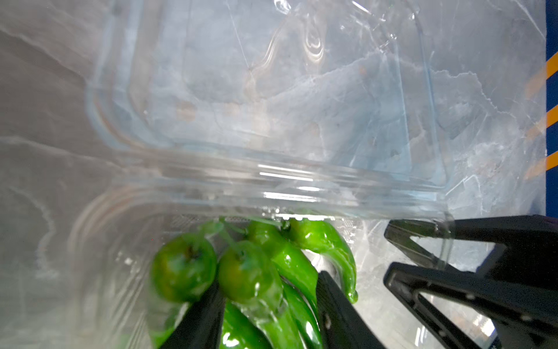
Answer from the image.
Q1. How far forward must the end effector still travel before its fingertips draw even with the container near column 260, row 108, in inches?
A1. 2.4 inches in the pointing direction.

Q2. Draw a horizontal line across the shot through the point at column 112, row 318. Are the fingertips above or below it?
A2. In the shot, the fingertips are above the point at column 112, row 318.

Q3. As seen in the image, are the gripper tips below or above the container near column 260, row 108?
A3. In the image, the gripper tips are below the container near column 260, row 108.

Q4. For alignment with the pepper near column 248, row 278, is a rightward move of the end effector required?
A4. no

